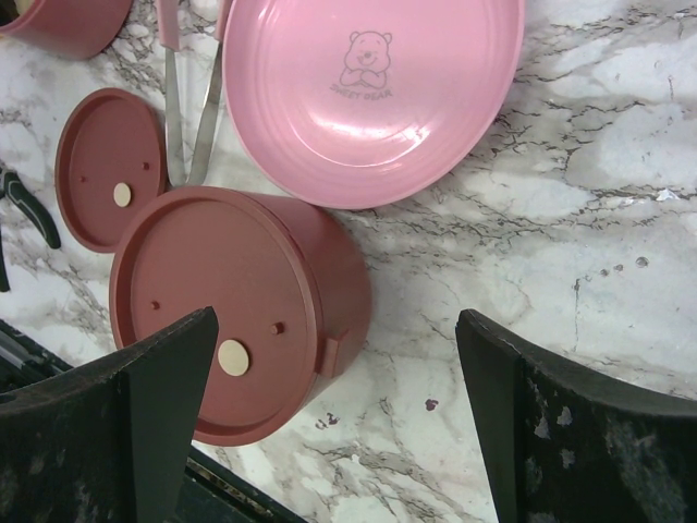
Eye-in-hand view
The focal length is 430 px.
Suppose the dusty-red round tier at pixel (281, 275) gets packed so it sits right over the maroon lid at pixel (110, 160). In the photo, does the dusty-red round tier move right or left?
Left.
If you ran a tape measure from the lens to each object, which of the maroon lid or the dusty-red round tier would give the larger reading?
The maroon lid.
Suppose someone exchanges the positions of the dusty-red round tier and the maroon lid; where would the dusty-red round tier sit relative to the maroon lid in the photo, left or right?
Left.
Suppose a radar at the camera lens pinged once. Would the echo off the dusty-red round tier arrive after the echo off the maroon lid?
No.
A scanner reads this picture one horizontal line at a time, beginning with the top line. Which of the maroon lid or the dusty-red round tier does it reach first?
The maroon lid.
